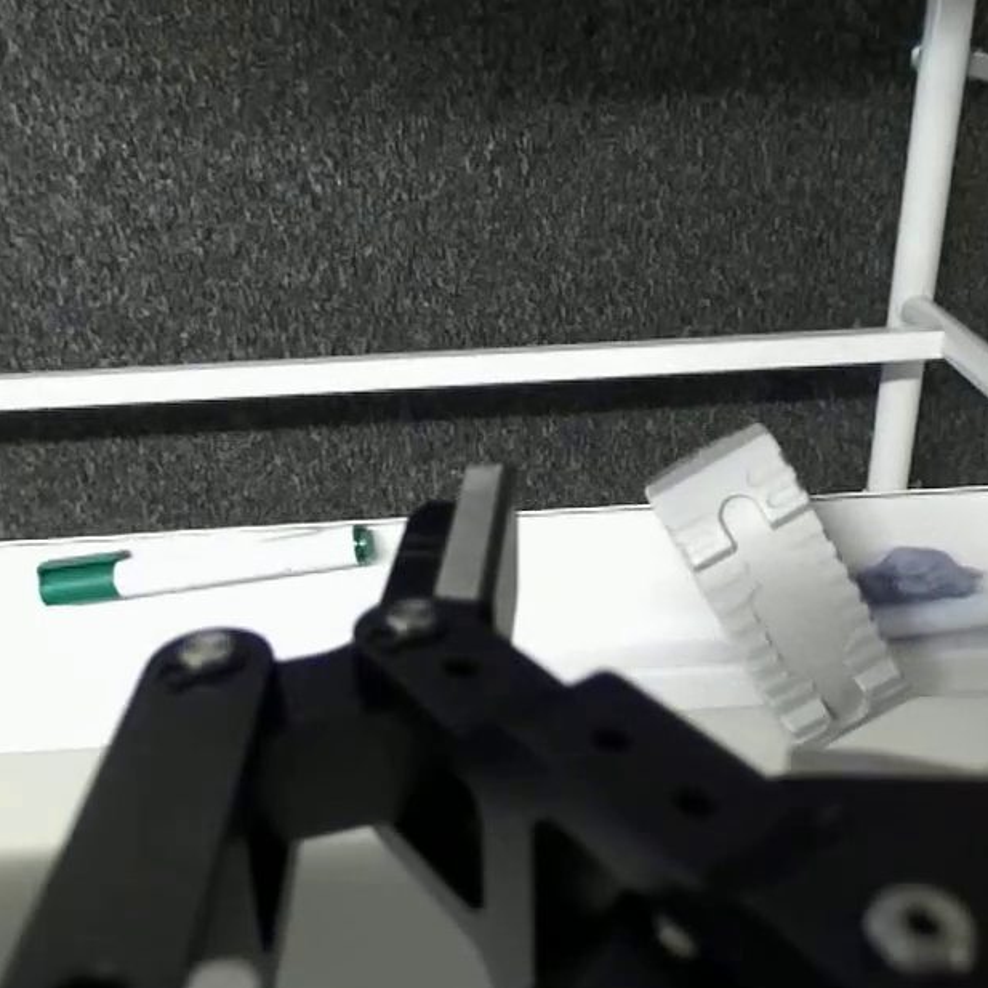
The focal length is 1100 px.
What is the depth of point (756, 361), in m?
0.94
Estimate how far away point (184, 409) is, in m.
1.16
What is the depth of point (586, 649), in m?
0.51
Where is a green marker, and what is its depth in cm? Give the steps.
Location: (234, 562)
Opposite edges: (39, 584), (375, 545)
Span in pixels = √((375 − 39)² + (584 − 545)²) = 338 px
True span ≈ 14.6 cm
Depth = focal length × true span / span in pixels = 1100 × 14.6 / 338 = 47.5 cm
